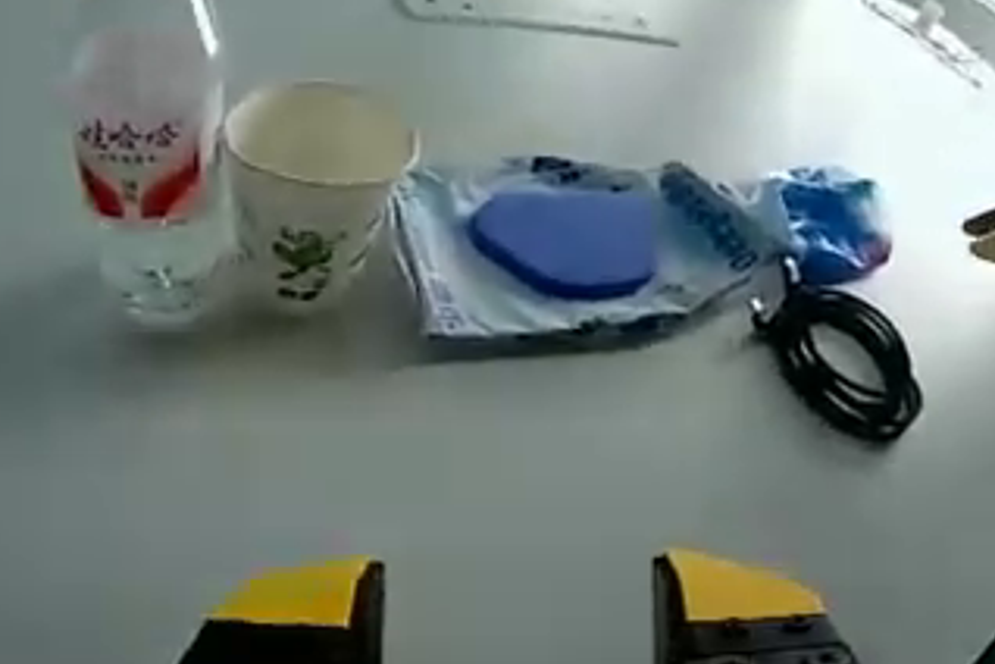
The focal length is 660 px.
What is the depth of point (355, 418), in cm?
24.8
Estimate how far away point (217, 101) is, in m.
0.196
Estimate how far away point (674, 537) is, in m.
0.251
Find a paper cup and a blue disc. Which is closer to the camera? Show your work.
Paper cup: at (317, 151), depth: about 26.0 cm
Blue disc: at (574, 245), depth: about 34.1 cm
Depths: 26.0 < 34.1
Answer: paper cup
